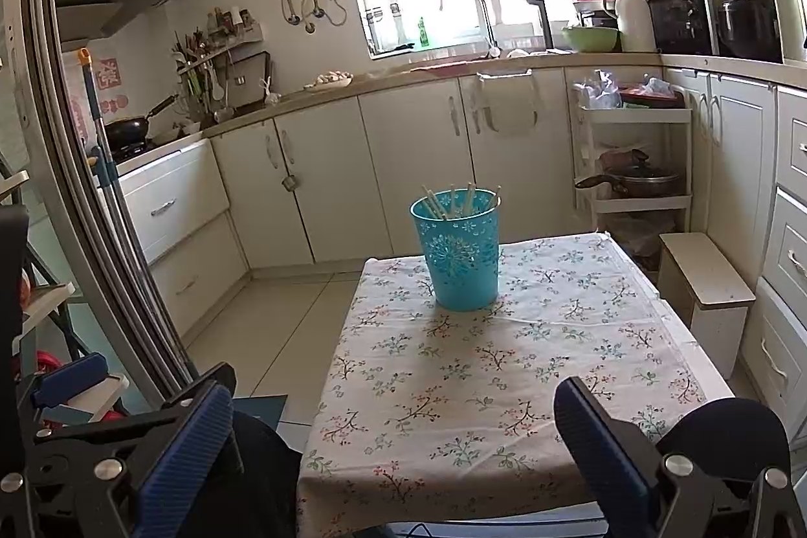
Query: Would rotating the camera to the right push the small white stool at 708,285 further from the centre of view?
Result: no
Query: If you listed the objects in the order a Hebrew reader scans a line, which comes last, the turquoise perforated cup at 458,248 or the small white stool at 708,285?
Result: the turquoise perforated cup
